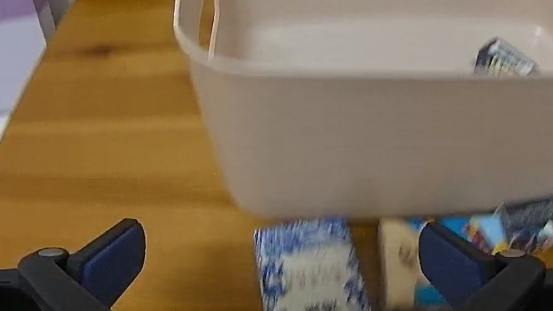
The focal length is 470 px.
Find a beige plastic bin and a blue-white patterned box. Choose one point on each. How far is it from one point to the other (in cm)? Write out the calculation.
Beige plastic bin: at (441, 107), depth: about 16.9 cm
Blue-white patterned box: at (312, 293), depth: about 20.1 cm
Difference in the image plane: about 9.5 cm
Depth difference = 20.1 - 16.9 = 3.2 cm
Distance = sqrt(difference in the image plane^2 + depth difference^2) = sqrt(9.5^2 + 3.2^2) = 10.0 cm
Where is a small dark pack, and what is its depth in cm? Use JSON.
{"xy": [507, 60], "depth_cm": 30.3}
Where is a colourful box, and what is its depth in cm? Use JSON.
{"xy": [403, 264], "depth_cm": 20.9}
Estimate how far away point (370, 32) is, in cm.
36.2
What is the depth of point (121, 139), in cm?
30.3
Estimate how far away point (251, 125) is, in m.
0.185
